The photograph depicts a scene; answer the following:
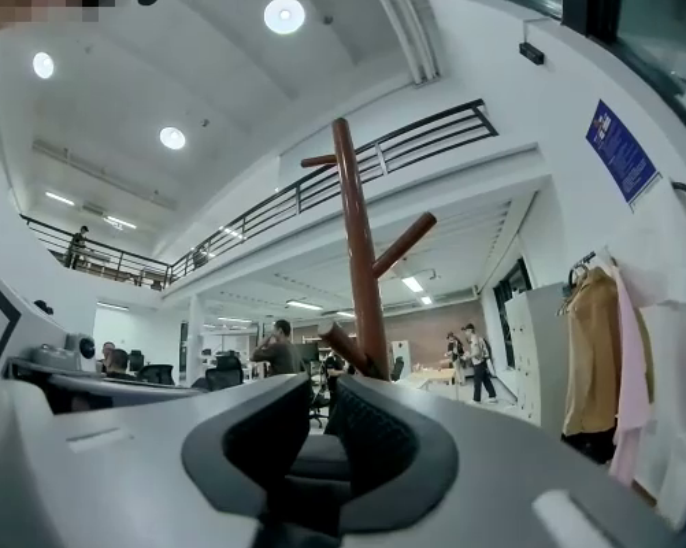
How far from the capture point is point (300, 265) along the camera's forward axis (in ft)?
8.925

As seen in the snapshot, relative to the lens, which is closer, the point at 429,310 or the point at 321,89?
the point at 321,89

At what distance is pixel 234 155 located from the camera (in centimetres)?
425.7

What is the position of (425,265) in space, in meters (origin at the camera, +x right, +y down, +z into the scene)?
(1.547, -0.167, 3.791)

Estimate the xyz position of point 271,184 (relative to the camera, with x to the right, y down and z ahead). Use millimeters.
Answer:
(-1676, -2155, 4532)

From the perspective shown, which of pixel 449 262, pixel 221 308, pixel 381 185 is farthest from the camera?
pixel 221 308

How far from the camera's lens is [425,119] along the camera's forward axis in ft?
7.026

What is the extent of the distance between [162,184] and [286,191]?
4.854 metres

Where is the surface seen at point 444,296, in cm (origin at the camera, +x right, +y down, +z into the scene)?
(310.9, 68.7, 605.4)

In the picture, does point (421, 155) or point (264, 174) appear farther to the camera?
point (264, 174)

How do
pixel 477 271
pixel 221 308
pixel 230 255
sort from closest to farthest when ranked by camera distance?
1. pixel 230 255
2. pixel 477 271
3. pixel 221 308

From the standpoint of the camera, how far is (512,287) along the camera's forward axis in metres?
4.069

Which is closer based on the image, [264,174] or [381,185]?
[381,185]

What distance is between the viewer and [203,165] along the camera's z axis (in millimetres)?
4383

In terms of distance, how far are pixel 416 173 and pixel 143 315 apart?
786.5cm

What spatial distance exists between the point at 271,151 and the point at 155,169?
3.779 m

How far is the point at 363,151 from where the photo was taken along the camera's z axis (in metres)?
2.530

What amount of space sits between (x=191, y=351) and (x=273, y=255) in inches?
107.97

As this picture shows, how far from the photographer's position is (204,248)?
14.402 feet

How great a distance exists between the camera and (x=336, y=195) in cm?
257.3

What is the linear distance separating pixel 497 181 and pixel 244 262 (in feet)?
10.557

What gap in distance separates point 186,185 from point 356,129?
5.183 metres

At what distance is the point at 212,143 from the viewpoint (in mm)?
3923
